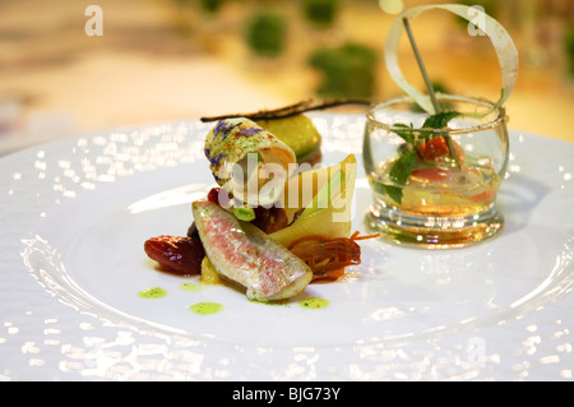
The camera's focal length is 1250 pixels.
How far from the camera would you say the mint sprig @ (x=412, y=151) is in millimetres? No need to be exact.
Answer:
~520 mm.
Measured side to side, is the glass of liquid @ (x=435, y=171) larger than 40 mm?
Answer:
Yes.
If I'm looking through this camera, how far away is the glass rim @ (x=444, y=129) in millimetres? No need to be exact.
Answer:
~504 mm.
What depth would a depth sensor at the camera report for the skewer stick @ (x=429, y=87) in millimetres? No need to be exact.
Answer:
~538 mm.
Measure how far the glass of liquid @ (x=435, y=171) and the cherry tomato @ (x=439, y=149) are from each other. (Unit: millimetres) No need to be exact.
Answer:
~10 mm.
